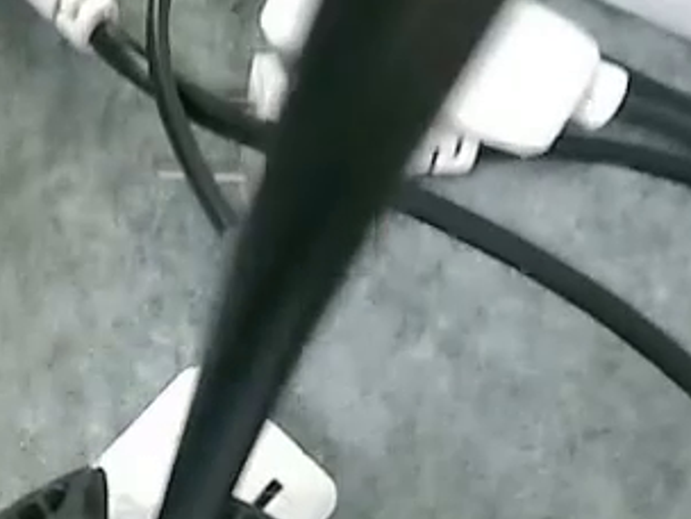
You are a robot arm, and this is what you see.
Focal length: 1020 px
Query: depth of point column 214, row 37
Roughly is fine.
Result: About 18 cm
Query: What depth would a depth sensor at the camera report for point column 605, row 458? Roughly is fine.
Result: About 17 cm
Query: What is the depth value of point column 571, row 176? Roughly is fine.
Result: About 19 cm
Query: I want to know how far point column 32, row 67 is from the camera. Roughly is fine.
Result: About 18 cm
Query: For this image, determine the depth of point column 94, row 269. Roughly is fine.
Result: About 17 cm
